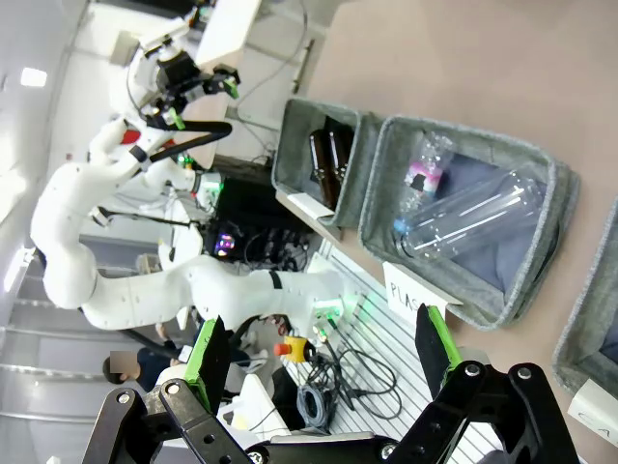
the spot at (86,395) camera depth	125 inches
camera range to the spot at (602,135)	12 inches
3D dist the spot at (401,244) to the spot at (86,395)	165 inches
Euclidean the spot at (379,75)–the spot at (243,40)	48 inches
